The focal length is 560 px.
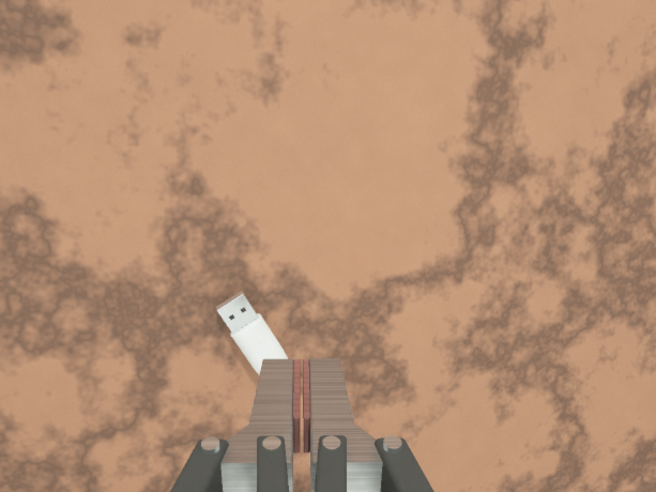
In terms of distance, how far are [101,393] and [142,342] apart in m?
0.026

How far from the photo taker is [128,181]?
0.205 metres

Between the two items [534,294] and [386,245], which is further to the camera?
[534,294]

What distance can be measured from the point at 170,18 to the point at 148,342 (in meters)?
0.122

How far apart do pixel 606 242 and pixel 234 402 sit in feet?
0.613

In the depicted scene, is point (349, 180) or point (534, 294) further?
point (534, 294)

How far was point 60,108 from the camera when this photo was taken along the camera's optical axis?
0.193 meters

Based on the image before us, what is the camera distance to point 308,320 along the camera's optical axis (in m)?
0.238

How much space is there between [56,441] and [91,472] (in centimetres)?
2.0

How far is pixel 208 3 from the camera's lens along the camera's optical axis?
0.198m

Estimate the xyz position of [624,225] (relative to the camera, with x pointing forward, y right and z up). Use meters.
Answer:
(0.272, 0.140, 0.010)

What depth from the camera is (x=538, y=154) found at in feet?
0.820

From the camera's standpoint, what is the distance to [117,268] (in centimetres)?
21.1

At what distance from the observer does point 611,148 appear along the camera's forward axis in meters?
0.260

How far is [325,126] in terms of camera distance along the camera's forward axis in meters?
0.220

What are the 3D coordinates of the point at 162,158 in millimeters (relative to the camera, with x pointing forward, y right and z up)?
(206, -61, 32)
